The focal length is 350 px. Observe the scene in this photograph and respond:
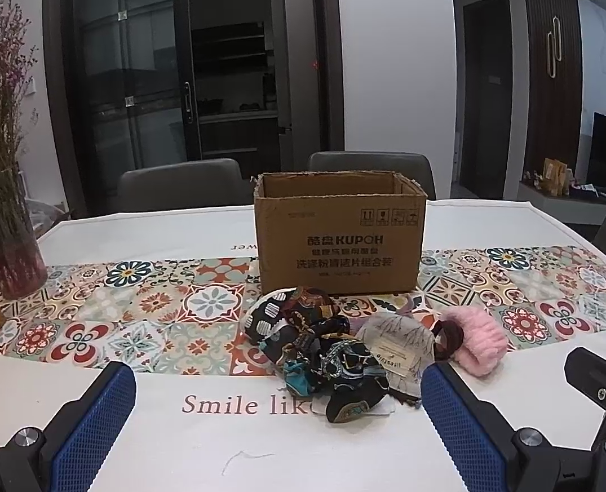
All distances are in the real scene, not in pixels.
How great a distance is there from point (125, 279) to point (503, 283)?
664 millimetres

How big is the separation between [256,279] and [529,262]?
0.527 meters

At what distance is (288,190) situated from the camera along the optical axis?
579mm

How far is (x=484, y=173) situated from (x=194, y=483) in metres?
3.842

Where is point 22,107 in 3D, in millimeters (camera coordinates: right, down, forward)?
(-1582, -834, 1385)

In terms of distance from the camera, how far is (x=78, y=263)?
626mm

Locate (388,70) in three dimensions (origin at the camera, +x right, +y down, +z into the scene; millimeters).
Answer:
(420, -842, 1480)

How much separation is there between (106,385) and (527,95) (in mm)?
3156

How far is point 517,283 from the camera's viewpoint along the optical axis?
0.518 meters

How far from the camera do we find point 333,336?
351 millimetres

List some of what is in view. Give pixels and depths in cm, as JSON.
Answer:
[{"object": "patterned table runner", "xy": [146, 317], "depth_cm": 46.0}]

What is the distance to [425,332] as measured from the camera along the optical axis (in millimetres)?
346

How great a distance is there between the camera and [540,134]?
2.305 m

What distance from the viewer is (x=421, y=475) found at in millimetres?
246

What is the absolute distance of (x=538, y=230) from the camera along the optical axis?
0.728 m

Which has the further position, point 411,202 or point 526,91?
point 526,91

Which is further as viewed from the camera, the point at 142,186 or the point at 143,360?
the point at 142,186

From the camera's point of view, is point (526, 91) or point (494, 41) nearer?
point (526, 91)
